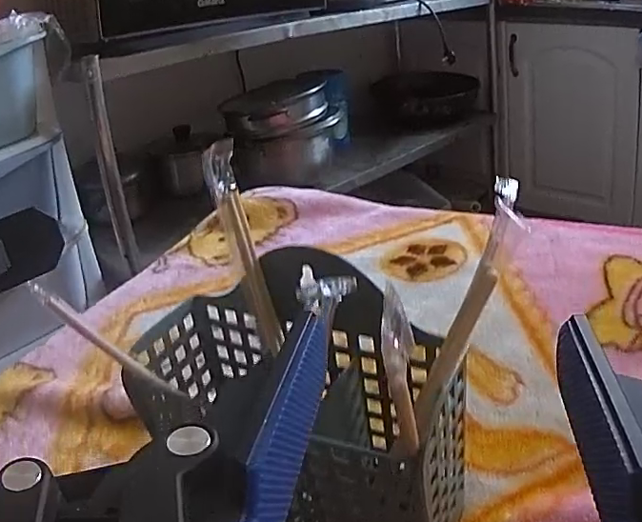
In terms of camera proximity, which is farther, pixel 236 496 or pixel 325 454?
pixel 325 454

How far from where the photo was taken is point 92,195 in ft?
3.580

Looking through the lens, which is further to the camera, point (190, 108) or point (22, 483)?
point (190, 108)

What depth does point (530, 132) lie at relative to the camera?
1593mm

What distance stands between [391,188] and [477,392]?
1109 mm

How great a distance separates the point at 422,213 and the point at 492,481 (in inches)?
16.32

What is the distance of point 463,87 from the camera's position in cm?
151.8

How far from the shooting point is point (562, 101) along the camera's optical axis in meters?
1.475

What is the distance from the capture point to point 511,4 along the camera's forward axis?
1443 mm

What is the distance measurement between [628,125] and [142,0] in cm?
122.5

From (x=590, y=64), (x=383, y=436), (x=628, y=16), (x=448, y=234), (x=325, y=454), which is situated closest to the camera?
(x=325, y=454)

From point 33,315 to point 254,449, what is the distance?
925 millimetres

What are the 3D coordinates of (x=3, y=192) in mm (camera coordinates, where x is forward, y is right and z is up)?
(788, -486, 84)

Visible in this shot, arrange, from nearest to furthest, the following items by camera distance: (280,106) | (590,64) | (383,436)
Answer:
(383,436) → (280,106) → (590,64)

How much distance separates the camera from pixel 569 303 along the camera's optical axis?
0.485 metres

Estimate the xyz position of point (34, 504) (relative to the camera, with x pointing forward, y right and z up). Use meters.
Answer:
(0.072, -0.042, -0.035)

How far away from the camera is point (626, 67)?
129.1 cm

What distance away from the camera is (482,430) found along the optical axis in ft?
1.233

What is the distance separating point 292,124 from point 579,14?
2.773ft

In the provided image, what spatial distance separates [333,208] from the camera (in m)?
0.743

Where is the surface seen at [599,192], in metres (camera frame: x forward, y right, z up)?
(1.516, 0.785, 0.184)

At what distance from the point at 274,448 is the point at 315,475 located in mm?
198

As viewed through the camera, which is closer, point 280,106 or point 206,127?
point 280,106
